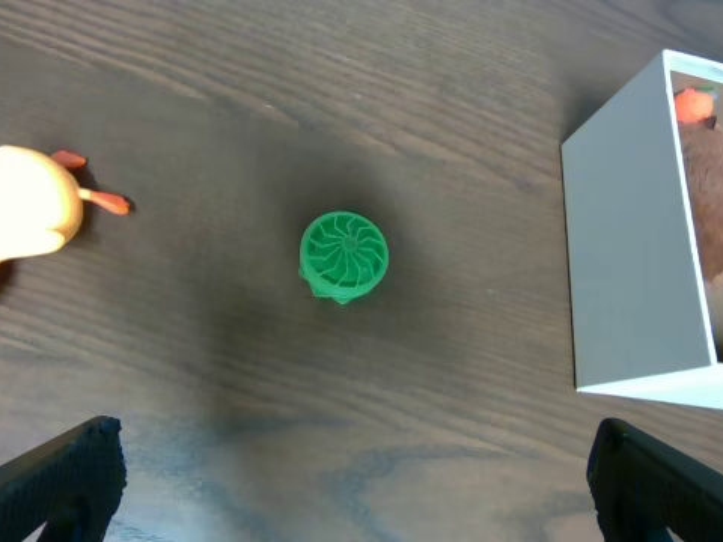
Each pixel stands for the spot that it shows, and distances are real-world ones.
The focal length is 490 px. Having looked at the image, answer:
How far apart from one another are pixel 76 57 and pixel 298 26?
0.503 ft

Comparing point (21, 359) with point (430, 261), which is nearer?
point (21, 359)

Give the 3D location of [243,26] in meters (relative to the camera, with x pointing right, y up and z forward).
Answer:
(-0.085, 0.176, 0.348)

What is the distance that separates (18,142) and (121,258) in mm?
97

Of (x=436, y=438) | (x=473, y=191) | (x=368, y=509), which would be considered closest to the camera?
(x=368, y=509)

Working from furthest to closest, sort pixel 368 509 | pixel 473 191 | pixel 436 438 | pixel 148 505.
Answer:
pixel 473 191
pixel 436 438
pixel 368 509
pixel 148 505

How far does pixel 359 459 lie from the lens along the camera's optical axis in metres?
0.272

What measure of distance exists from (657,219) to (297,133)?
0.729 ft

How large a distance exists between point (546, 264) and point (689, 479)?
11.19 inches

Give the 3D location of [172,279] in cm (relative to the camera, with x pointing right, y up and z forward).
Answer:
(-10.9, -0.5, 28.0)

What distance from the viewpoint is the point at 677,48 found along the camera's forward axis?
0.447m

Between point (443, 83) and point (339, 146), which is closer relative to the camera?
point (339, 146)

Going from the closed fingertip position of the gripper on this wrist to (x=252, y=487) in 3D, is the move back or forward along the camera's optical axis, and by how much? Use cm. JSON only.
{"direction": "forward", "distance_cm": 16.0}

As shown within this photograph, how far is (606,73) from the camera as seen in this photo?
0.415m

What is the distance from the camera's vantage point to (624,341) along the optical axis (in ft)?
0.913

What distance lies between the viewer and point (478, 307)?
318 mm

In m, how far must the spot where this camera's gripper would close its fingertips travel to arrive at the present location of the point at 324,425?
0.187

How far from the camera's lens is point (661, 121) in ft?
0.896

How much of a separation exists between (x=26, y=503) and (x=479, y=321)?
277 mm

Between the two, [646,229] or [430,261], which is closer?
[646,229]

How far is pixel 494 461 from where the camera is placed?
288 millimetres

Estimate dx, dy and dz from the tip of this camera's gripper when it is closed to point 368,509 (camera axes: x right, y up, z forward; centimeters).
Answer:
(0.7, -9.6, 16.9)

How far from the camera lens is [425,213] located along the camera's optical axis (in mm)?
332

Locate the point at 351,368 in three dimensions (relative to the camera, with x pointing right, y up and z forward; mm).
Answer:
(-6, -57, 287)

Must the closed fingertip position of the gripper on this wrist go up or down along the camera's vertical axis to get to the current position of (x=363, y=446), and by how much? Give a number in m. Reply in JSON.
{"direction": "down", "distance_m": 0.065}

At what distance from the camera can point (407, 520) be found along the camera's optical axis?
267mm

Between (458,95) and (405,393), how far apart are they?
22.6 centimetres
